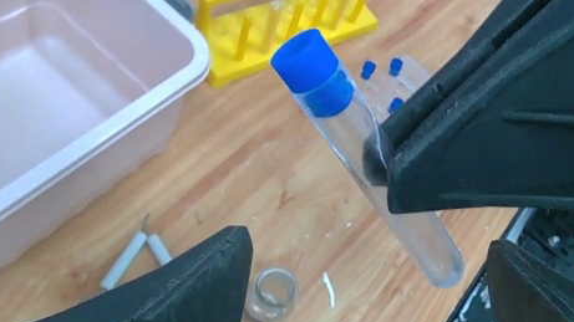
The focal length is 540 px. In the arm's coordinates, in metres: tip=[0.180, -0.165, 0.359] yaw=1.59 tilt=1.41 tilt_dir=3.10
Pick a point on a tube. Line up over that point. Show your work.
Tube: at (305, 62)
Spot straight below the gripper: (365, 241)
Offset right in the picture ≈ -0.029 m
Offset up in the picture ≈ 0.020 m
Picture right, in the arm's axes = (cos(yaw), sin(yaw)) = (cos(1.59), sin(1.59)) = (-0.019, 1.000)
Picture up, in the arm's axes = (-sin(yaw), cos(yaw)) = (-1.000, -0.019)
Move = offset right * picture right + offset up * picture up = -0.029 * (-0.019, 1.000) + 0.020 * (-1.000, -0.019) = (-0.019, -0.029) m
Target = tip + move = (0.180, -0.165) + (-0.019, -0.029) = (0.161, -0.194) m
Length of the move = sqrt((-0.019)^2 + (-0.029)^2) = 0.035 m
Lined up already (within 0.02 m)? 0.035 >= 0.02, so no
